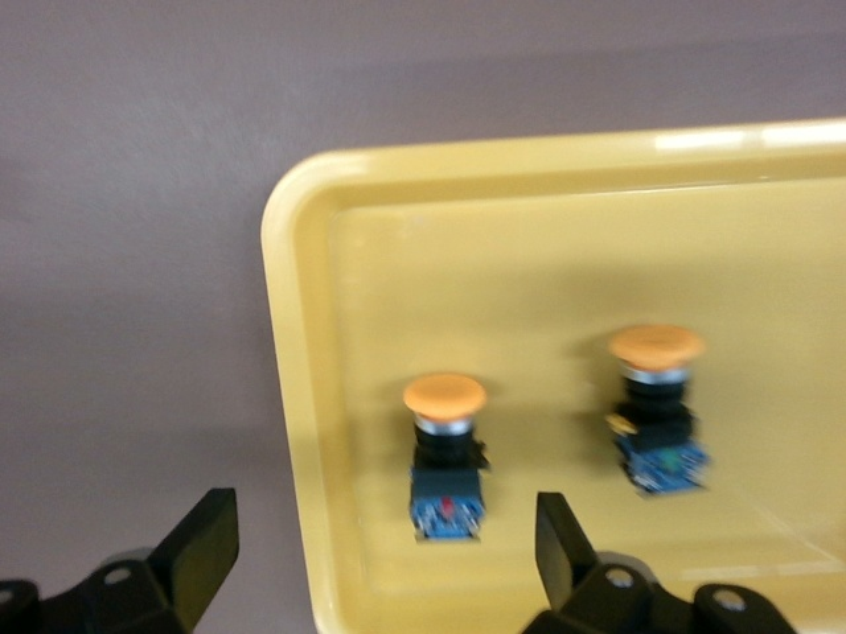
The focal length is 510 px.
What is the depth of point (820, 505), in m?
0.282
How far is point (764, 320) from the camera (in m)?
0.257
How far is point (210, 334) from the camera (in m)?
0.259
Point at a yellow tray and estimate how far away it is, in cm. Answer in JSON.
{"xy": [492, 260], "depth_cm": 25.0}
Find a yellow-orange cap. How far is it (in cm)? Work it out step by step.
Location: (439, 396)
Edges: (403, 398), (485, 398)
Apparent size = 485 - 403 = 82 px
Real size ~ 3.9 cm
Depth = focal length * real size / apparent size = 510 * 3.9 / 82 = 24.3 cm
